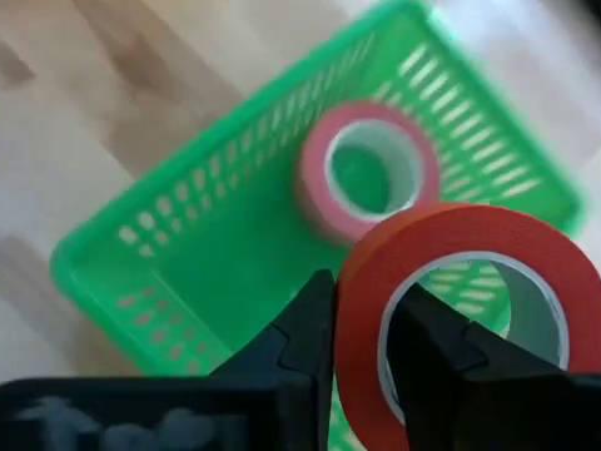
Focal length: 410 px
In the actual world, the spot at (188, 125) is how far from the spot at (587, 100)?
Answer: 0.23 m
Judging from the image, how far is the spot at (549, 64) from the spot at (18, 115)?
Answer: 0.27 m
So how far away from us is the spot at (18, 115) in this picture?
Answer: 0.17 m
